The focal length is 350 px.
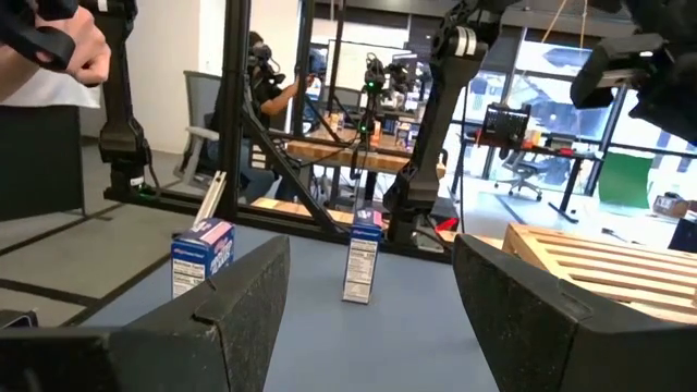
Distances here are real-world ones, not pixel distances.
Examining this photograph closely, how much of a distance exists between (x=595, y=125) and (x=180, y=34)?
4.592 meters

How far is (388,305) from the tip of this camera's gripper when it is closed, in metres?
0.445

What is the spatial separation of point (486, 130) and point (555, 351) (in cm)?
392.8

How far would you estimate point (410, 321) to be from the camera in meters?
0.494

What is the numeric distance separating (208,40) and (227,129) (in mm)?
3551

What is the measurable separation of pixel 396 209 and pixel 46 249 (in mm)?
2312

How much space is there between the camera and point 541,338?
0.066 m

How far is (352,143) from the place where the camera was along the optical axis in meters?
1.770

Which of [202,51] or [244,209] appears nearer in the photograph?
[244,209]

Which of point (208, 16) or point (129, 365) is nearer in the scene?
point (129, 365)

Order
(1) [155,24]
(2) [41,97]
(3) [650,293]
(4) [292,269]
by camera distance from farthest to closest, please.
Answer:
1. (1) [155,24]
2. (2) [41,97]
3. (4) [292,269]
4. (3) [650,293]

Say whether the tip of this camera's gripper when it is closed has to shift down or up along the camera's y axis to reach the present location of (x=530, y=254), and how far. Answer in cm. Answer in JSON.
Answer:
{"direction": "down", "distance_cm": 4.3}

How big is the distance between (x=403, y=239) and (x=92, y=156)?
409.3cm

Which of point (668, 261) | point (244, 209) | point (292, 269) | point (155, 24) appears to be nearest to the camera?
point (668, 261)

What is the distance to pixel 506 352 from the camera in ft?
0.257

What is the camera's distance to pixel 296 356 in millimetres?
403

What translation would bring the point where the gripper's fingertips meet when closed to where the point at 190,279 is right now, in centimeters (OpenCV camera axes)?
(-17.7, 7.4, 26.8)

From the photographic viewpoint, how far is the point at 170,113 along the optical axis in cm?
376.6

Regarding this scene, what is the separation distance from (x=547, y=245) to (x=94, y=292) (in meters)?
2.041

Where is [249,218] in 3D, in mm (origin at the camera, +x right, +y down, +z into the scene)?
(-198, 53, 731)

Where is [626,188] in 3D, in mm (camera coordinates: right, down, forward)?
(2941, -39, 3653)

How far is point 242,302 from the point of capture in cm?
6.9

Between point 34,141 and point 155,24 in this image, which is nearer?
point 34,141

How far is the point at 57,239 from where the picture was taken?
85.77 inches

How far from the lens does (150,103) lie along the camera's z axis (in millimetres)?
3759

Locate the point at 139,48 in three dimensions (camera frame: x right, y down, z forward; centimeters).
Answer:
(-213.8, -150.0, 363.8)

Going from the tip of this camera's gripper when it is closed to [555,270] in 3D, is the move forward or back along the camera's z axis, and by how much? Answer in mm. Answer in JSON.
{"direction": "forward", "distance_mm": 202}
